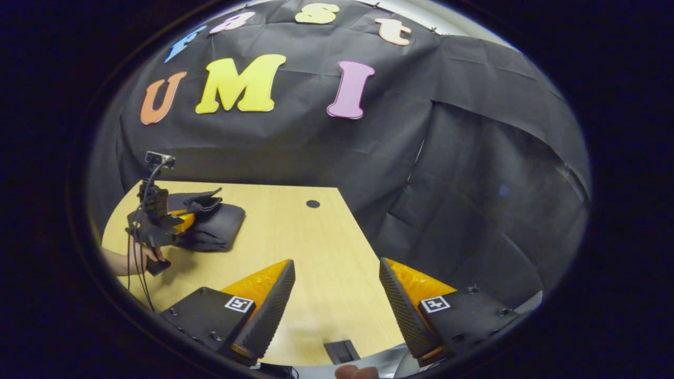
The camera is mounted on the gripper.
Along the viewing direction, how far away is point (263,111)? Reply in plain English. Close to 523 mm.
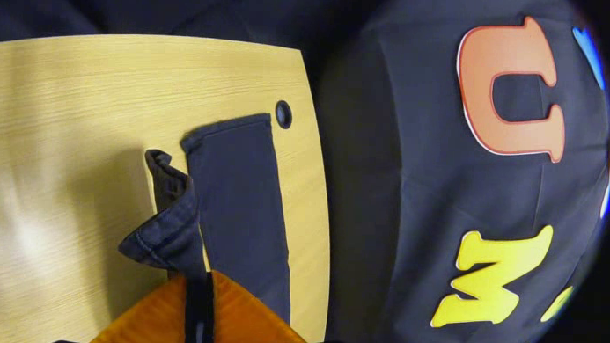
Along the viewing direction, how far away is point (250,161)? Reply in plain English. Close to 403 mm.
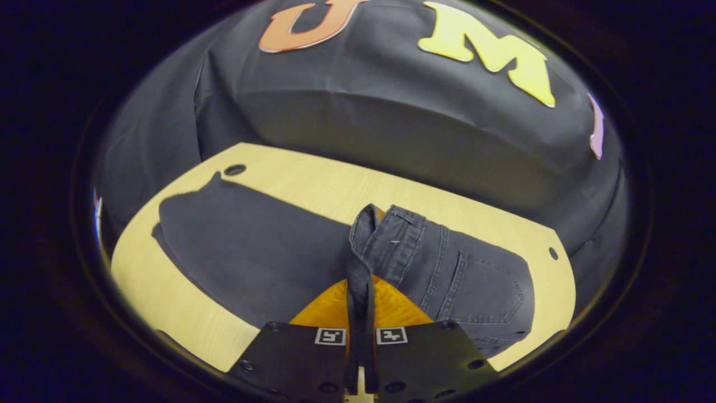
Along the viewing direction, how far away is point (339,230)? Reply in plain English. Close to 230 mm.
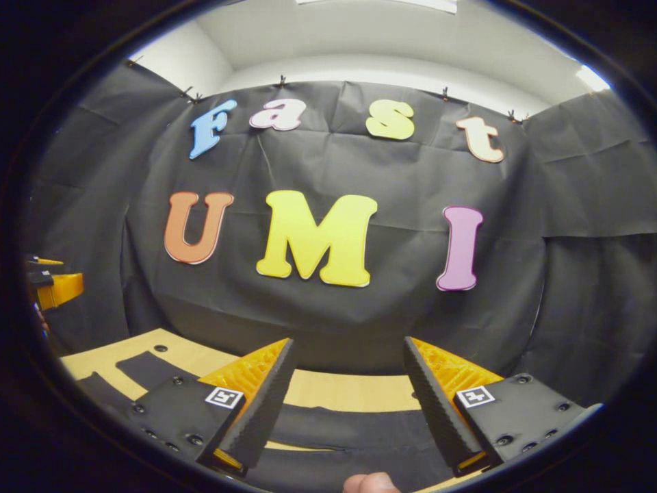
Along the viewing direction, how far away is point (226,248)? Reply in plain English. Close to 643 mm.
